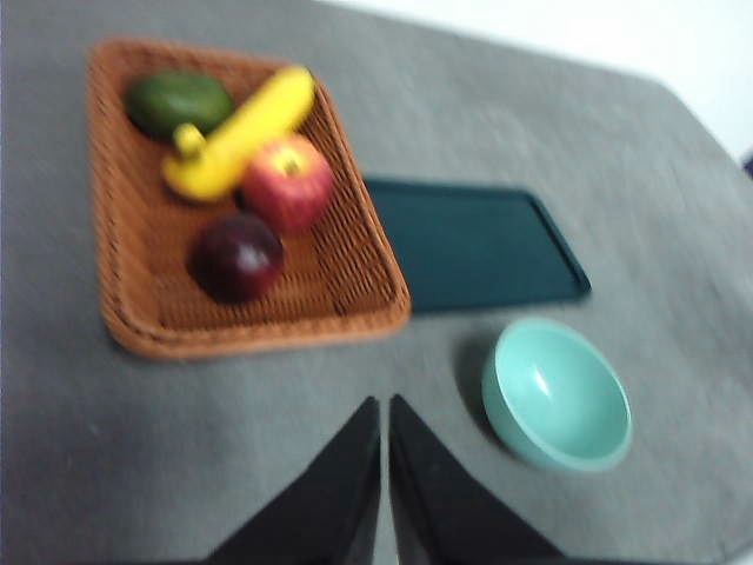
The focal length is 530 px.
Since the red apple won't move, the wicker basket located at (x=142, y=293) must go to the right in the image to meet it.
Answer: to be horizontally centred in the photo, the yellow banana moves right.
As the camera sees it, getting the plum located at (x=239, y=256) to the wicker basket located at (x=142, y=293) takes a move of 2.3 inches to the left, 1.0 inches down and 0.3 inches back.
The vertical direction in the picture that takes the yellow banana to the wicker basket located at (x=142, y=293) is down.
Measured along the camera's axes, the move that sends the green fruit located at (x=177, y=102) to where the plum located at (x=239, y=256) is comes to 2.7 inches to the right, 4.8 inches down and 2.8 inches back.
In image terms, the vertical direction the wicker basket located at (x=142, y=293) must move to reach the red apple is up.
